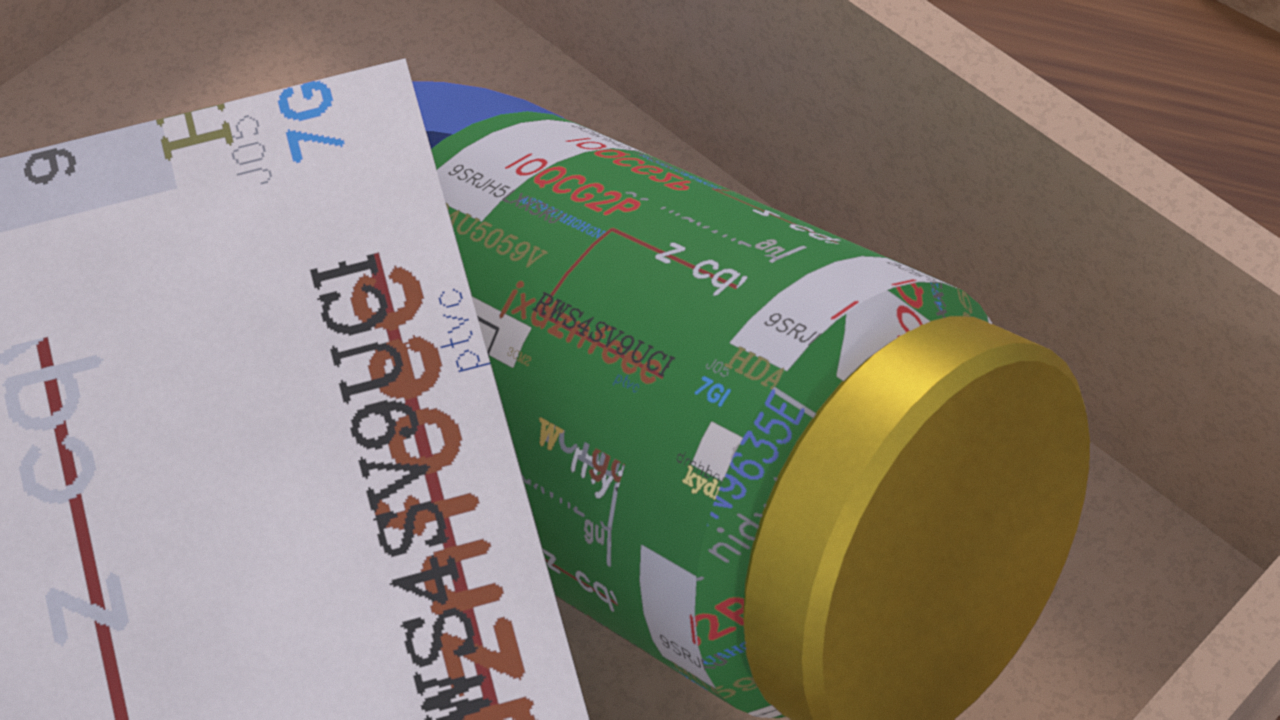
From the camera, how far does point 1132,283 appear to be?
415 millimetres

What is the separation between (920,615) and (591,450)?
0.054 meters

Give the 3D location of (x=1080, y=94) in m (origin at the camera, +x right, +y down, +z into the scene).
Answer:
(0.100, -0.060, 0.512)

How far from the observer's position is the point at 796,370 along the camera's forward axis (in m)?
0.319

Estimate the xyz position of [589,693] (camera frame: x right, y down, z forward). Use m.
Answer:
(-0.009, 0.062, 0.421)

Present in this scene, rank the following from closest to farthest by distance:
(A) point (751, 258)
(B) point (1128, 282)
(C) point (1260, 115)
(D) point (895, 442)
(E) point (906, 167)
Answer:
(D) point (895, 442) → (A) point (751, 258) → (B) point (1128, 282) → (E) point (906, 167) → (C) point (1260, 115)

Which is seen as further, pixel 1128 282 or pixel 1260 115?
pixel 1260 115

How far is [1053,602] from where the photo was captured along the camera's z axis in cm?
43.5

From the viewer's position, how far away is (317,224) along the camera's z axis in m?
0.337

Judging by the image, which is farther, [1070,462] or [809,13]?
[809,13]

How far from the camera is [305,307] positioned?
13.08 inches

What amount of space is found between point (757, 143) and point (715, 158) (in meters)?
0.018

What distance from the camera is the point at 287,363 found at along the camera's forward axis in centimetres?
32.9

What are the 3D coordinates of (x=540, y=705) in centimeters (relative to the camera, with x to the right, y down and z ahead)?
(-1.4, 4.8, 31.4)

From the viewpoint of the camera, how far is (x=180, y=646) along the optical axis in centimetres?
31.6

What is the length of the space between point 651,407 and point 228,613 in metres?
0.067

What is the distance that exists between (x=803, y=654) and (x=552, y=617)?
0.035 m

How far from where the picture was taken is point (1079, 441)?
1.134 ft

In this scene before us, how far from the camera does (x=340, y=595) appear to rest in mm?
318

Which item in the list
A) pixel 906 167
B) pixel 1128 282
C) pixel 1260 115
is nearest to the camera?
pixel 1128 282

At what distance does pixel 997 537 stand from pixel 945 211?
0.119 metres

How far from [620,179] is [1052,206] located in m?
0.098

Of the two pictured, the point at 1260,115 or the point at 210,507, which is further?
the point at 1260,115
